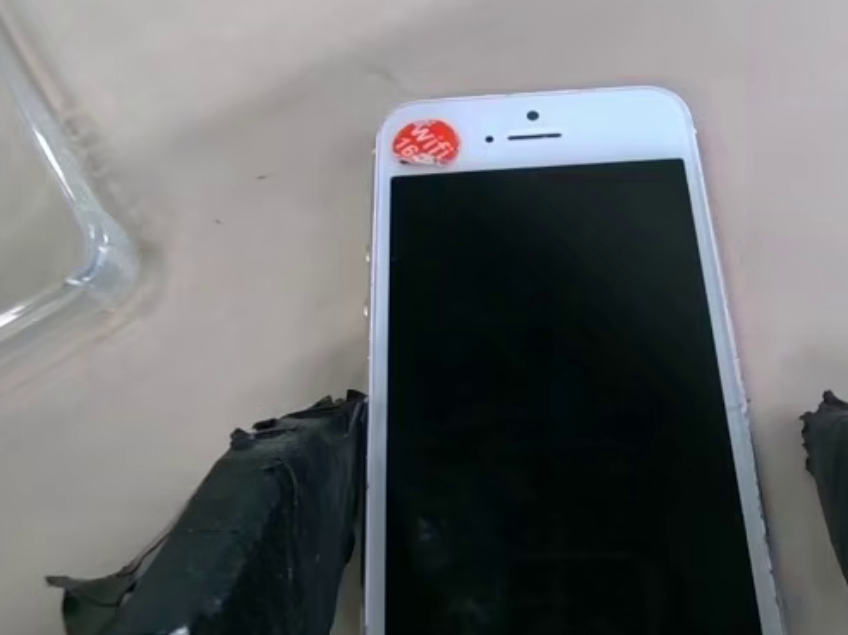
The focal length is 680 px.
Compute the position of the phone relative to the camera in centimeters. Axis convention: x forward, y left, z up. [9.7, -0.6, -1.0]
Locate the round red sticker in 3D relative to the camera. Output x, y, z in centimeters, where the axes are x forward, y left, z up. [12.5, 1.7, 4.4]
